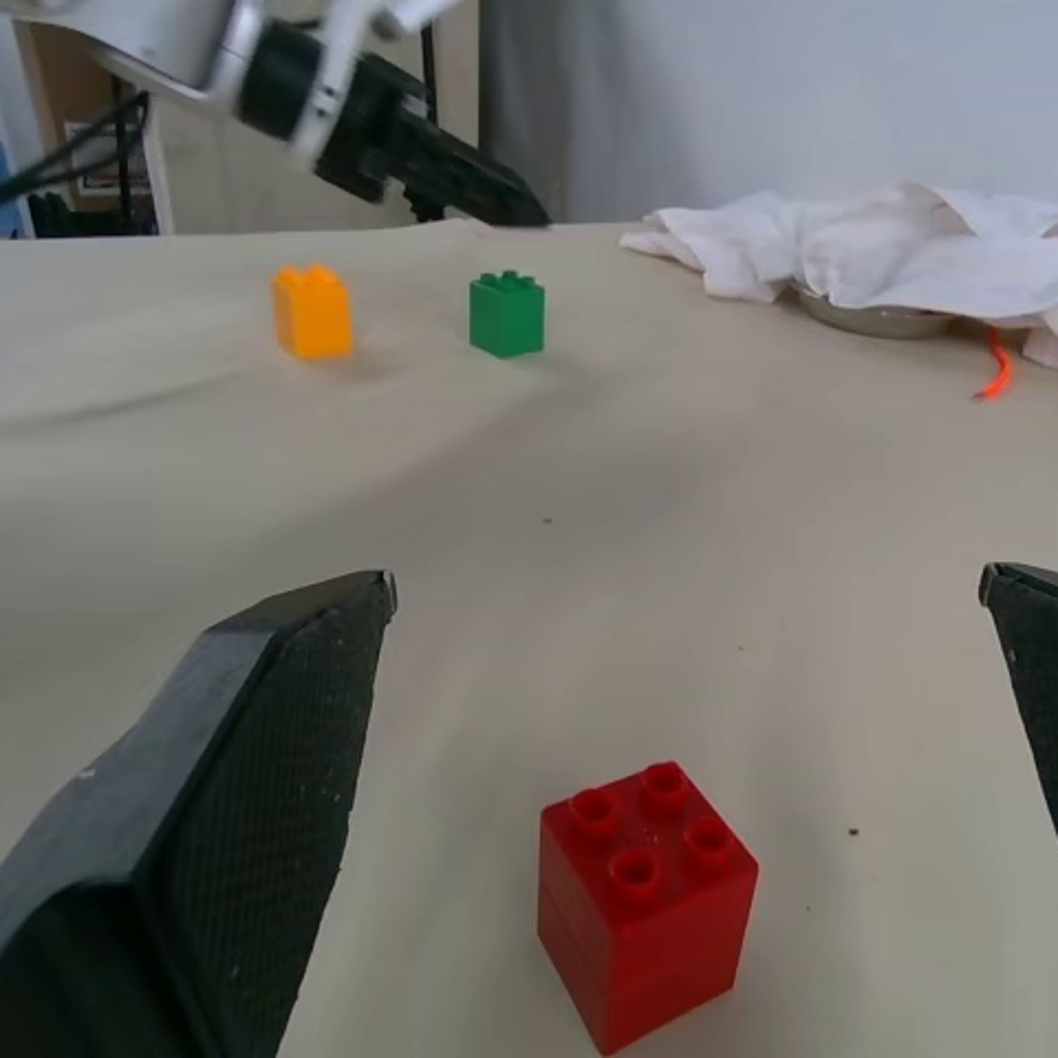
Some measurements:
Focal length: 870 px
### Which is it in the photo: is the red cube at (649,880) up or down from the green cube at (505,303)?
down

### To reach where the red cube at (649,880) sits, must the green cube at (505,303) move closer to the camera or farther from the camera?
closer

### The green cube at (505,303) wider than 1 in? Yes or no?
yes

